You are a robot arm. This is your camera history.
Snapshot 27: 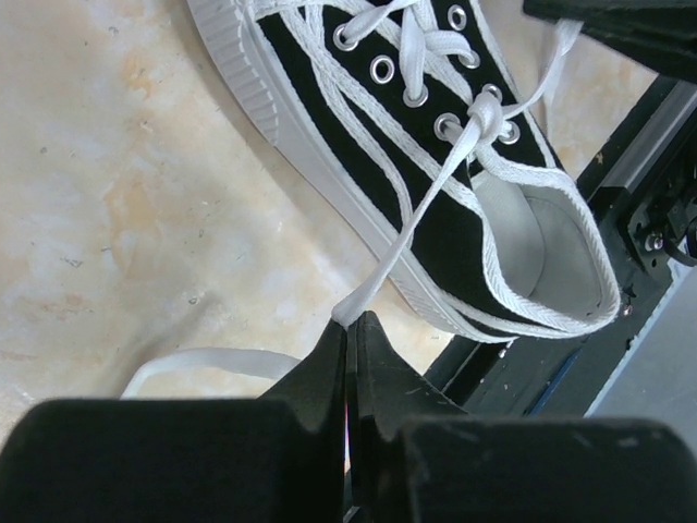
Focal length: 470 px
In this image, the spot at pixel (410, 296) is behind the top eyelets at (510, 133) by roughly 0.062 meters.
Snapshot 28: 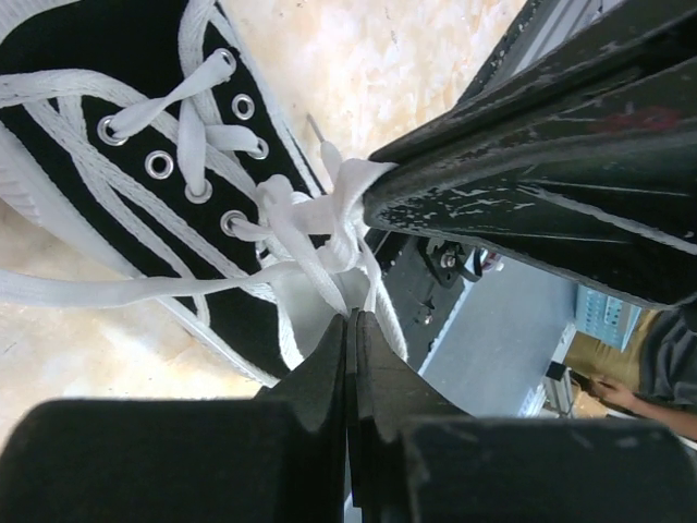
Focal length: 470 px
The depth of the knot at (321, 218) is 0.122 meters.
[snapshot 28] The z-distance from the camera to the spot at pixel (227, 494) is 0.030 meters.
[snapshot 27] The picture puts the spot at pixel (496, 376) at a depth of 0.305 meters.
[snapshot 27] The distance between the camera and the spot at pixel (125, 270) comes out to 0.183 meters.
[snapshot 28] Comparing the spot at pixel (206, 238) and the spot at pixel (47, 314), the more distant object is the spot at pixel (47, 314).
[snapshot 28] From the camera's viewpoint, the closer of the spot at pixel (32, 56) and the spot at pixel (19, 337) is the spot at pixel (32, 56).
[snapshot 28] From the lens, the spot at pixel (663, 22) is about 0.078 meters away.
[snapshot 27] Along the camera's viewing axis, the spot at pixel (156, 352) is 0.196 meters out.
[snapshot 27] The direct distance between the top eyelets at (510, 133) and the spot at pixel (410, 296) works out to 0.093 meters.
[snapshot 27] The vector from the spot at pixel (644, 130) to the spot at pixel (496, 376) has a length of 0.212 meters.
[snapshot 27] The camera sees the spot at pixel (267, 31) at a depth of 0.153 meters.
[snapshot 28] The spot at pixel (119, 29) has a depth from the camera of 0.138 meters.
